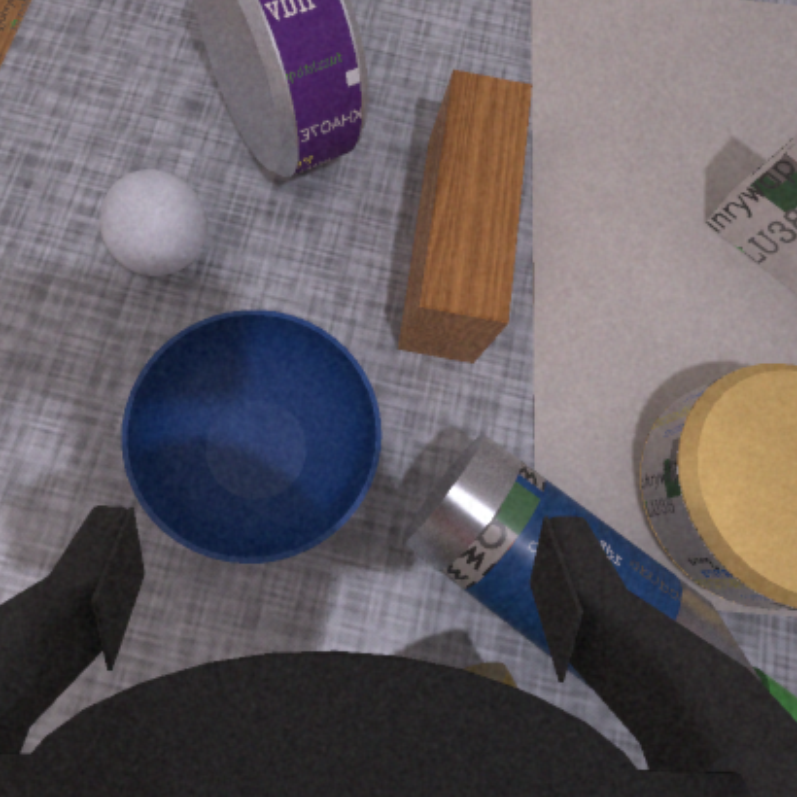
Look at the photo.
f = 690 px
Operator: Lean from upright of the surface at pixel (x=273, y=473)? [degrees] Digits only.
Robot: 90
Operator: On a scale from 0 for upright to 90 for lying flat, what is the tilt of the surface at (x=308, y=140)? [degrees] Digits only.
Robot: 7
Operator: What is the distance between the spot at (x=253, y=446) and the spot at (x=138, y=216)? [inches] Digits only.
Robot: 3.6
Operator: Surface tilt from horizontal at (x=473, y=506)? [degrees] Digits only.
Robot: 12
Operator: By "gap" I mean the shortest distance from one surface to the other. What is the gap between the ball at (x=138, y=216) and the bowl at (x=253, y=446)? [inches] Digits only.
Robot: 1.2
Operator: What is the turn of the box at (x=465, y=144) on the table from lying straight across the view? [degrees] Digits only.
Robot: 82
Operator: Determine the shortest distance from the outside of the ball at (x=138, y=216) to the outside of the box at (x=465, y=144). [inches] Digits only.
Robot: 3.2
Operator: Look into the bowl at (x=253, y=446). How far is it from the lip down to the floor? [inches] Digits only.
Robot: 1.3
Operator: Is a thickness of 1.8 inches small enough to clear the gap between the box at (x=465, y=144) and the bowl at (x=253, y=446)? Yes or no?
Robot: No.
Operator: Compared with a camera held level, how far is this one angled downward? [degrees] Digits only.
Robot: 72
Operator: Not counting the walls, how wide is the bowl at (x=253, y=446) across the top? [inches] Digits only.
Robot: 3.2
